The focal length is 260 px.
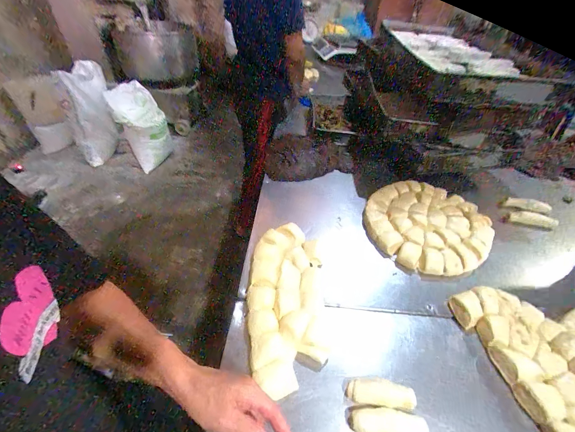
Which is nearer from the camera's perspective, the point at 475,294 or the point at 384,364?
the point at 384,364

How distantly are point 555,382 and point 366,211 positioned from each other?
1.541ft

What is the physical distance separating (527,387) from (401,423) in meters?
0.220

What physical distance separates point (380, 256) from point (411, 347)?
0.699 feet

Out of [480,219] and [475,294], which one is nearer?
[475,294]

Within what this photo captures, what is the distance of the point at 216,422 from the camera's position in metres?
0.294

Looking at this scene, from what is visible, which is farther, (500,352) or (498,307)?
(498,307)

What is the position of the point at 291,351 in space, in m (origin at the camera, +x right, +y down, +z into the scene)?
(0.007, 0.240, 0.466)

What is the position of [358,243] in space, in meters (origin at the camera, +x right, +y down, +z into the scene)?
(0.185, 0.073, 0.677)

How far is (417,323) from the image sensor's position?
52.8 cm

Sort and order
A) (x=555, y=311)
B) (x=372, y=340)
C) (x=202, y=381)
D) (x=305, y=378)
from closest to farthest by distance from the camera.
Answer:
(x=202, y=381) → (x=305, y=378) → (x=372, y=340) → (x=555, y=311)

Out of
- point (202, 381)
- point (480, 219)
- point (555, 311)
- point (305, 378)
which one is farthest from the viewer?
point (480, 219)

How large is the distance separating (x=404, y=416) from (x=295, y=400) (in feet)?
0.545

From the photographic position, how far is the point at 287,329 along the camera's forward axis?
19.09 inches

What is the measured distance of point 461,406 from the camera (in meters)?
0.423

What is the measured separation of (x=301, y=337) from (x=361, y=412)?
139 millimetres

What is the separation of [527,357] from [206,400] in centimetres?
54.1

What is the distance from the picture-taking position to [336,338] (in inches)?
19.49

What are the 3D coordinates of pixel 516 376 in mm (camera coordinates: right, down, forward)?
(383, 268, 439)

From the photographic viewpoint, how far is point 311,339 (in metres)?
0.480

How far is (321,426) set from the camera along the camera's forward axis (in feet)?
1.313

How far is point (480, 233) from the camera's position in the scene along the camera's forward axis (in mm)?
660

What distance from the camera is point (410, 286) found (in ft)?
1.918
